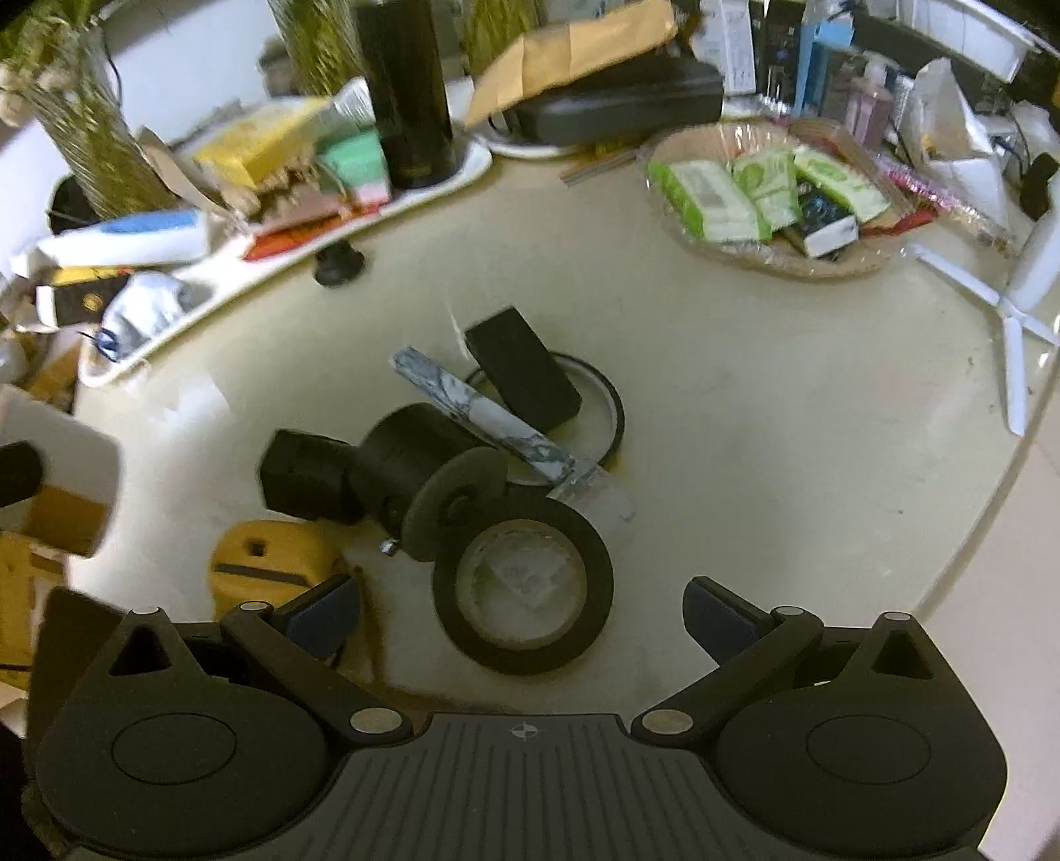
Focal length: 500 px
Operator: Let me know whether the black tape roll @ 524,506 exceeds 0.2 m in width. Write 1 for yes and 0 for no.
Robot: 0
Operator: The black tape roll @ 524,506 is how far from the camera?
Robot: 0.198 m
